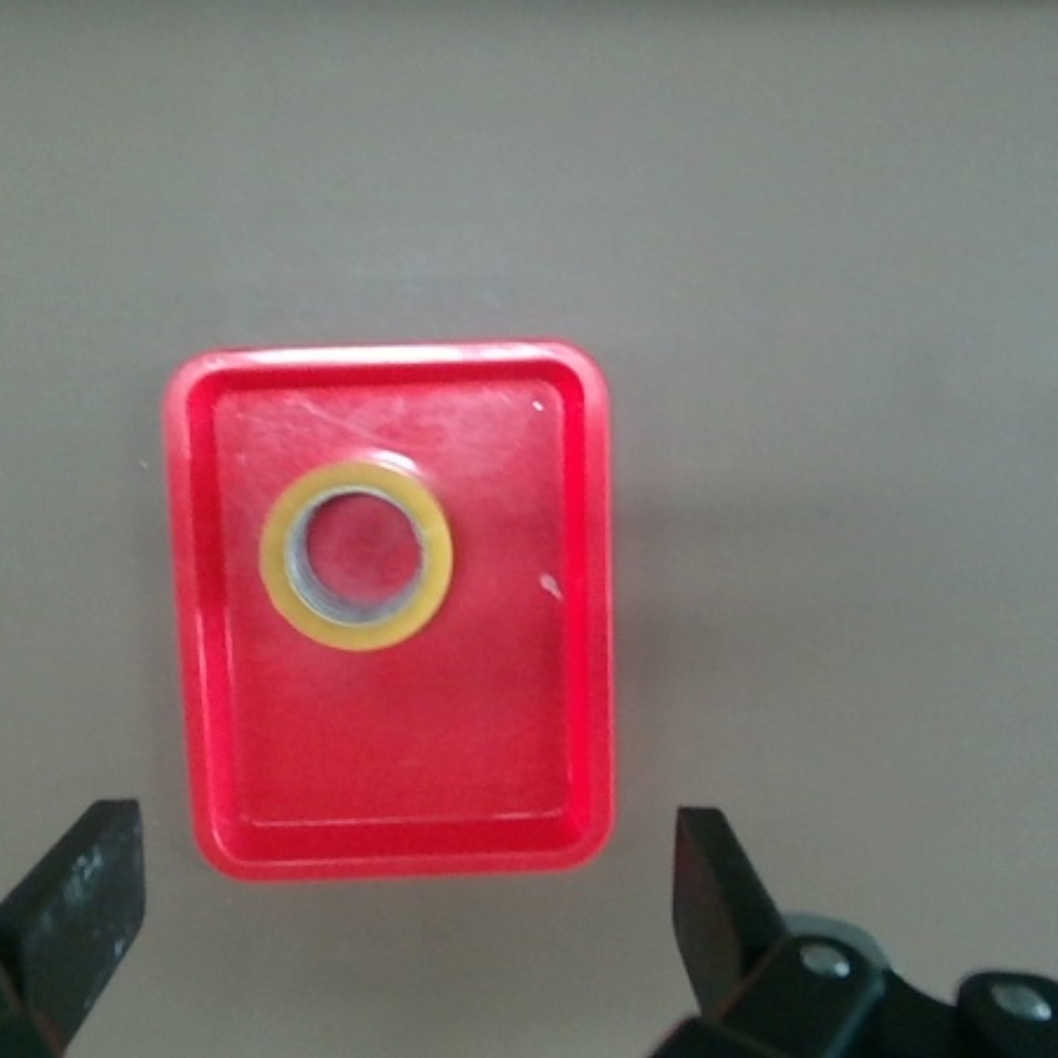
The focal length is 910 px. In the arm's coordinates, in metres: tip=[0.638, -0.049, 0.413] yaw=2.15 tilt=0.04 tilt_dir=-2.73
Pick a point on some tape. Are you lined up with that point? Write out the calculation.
Tape: at (338, 622)
Going straight down, the gripper lands at: (449, 551)
Offset right in the picture ≈ -0.065 m
Offset up in the picture ≈ -0.041 m
Picture right, in the arm's axes = (cos(yaw), sin(yaw)) = (cos(2.15), sin(2.15)) = (-0.547, 0.837)
Picture up, in the arm's axes = (-sin(yaw), cos(yaw)) = (-0.837, -0.547)
Move = offset right · picture right + offset up · picture up = -0.065 · (-0.547, 0.837) + (-0.041) · (-0.837, -0.547) = (0.070, -0.032) m
New position = tip + move = (0.638, -0.049) + (0.070, -0.032) = (0.708, -0.081) m
Distance to move = √(0.070² + (-0.032)²) = 0.077 m
Lined up (within 0.02 m)? 0.077 ≥ 0.02, so no
